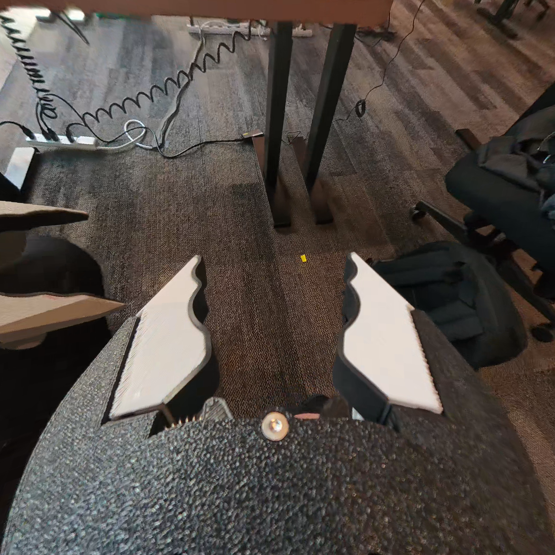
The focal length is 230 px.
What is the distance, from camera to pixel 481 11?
7.580 ft

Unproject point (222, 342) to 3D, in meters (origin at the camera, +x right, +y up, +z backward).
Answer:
(-0.182, -0.215, -0.765)

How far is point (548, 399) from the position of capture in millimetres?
773

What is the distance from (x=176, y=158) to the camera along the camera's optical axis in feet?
3.643

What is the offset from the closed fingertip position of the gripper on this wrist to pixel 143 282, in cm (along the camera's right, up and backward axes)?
(-47.9, -3.1, -67.8)

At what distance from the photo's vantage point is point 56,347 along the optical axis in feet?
0.922

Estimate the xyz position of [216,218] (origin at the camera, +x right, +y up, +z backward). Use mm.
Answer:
(-258, 248, -981)

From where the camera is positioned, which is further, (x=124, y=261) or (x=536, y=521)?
(x=124, y=261)

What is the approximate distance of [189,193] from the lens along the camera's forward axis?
1.028 metres

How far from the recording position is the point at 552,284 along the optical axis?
1.549ft

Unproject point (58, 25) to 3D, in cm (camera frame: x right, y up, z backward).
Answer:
(-144.5, 166.5, -153.9)

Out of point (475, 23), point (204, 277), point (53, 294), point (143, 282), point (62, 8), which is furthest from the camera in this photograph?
point (475, 23)

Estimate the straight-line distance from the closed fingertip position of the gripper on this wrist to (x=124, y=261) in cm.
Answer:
90.5

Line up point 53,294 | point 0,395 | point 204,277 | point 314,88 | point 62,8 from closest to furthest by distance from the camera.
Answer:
point 204,277, point 53,294, point 0,395, point 62,8, point 314,88

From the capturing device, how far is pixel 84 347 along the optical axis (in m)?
0.316

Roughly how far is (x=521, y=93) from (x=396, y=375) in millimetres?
2752

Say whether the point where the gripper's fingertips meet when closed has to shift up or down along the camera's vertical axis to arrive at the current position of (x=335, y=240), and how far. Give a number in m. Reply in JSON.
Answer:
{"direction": "up", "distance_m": 0.143}

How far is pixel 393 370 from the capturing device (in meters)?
0.068

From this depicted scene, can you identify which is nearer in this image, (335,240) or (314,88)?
(335,240)

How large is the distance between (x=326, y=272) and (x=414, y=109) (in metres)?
1.374

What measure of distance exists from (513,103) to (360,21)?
2.118 m

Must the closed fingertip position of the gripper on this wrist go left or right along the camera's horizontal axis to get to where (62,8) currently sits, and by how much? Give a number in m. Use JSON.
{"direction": "left", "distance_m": 0.281}

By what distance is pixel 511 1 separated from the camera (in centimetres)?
210.0

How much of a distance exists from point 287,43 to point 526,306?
125.2cm

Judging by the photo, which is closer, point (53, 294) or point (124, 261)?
point (53, 294)

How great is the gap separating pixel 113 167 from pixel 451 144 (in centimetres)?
180.4

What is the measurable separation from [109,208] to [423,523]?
1.203m
